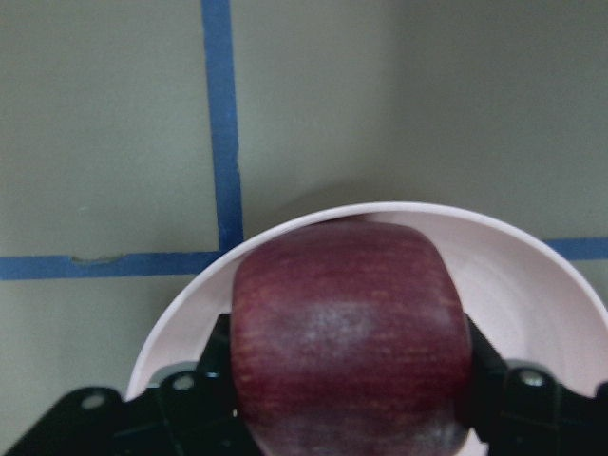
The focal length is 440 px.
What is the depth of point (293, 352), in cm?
11.5
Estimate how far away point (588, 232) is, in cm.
18.0
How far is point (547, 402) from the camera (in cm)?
9.6
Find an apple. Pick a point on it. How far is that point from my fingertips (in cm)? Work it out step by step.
Where the fingertips would meet: pixel (343, 334), depth: about 15.9 cm
Apple: pixel (351, 342), depth: about 11.4 cm
Forward = object depth - fingertip depth = 11.4 - 15.9 = -4.5 cm
Right of the fingertips: about -0.1 cm
Down from the fingertips: about -0.9 cm
Total distance = sqrt(forward^2 + right^2 + down^2) = sqrt((-4.5)^2 + (-0.1)^2 + (-0.9)^2) = 4.6 cm
